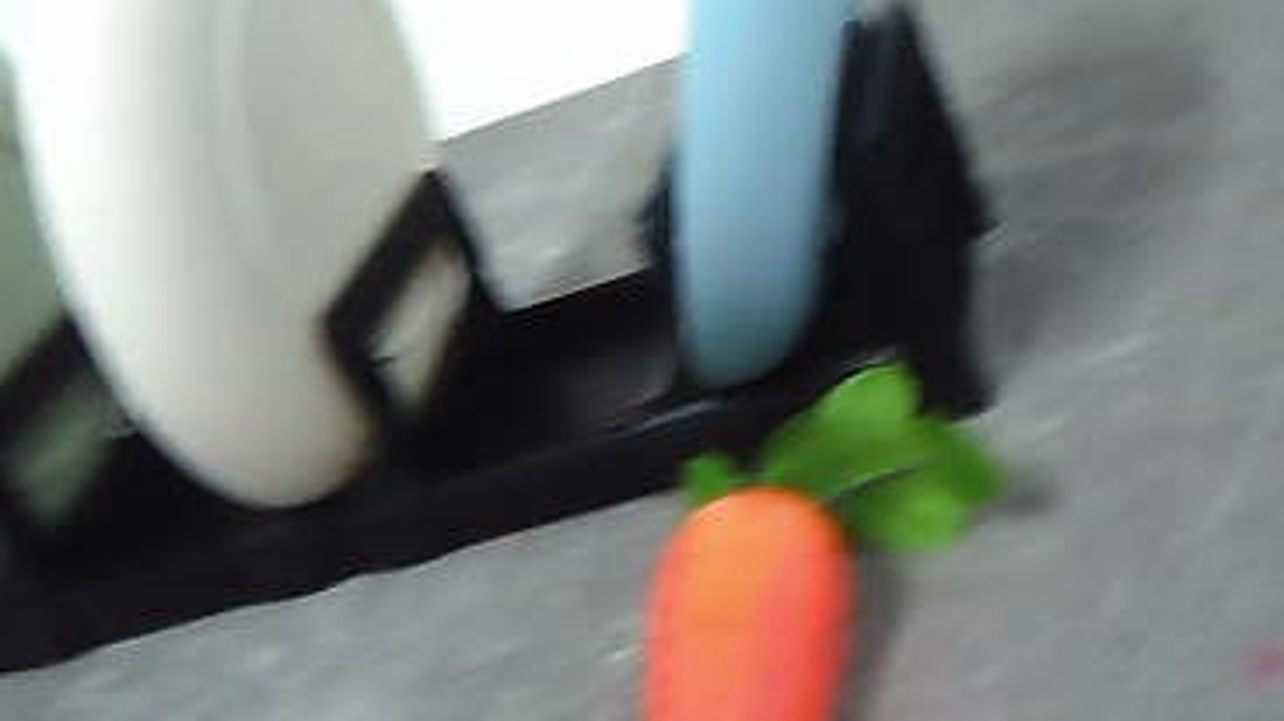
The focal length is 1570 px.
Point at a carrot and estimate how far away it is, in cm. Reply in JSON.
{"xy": [750, 621], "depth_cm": 32.1}
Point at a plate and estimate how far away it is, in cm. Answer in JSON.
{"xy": [229, 127], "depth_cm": 37.7}
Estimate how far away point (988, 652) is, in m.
0.335
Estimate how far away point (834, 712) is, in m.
0.333
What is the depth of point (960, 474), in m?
0.363
